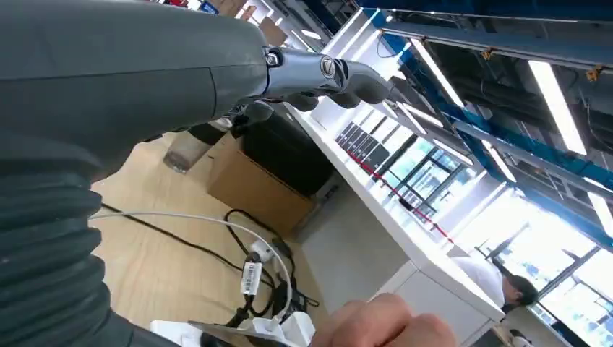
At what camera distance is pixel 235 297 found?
0.49 m

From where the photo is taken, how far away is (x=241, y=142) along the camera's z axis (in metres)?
0.75

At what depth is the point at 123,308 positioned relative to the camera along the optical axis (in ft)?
1.14

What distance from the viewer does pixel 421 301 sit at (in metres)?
0.34
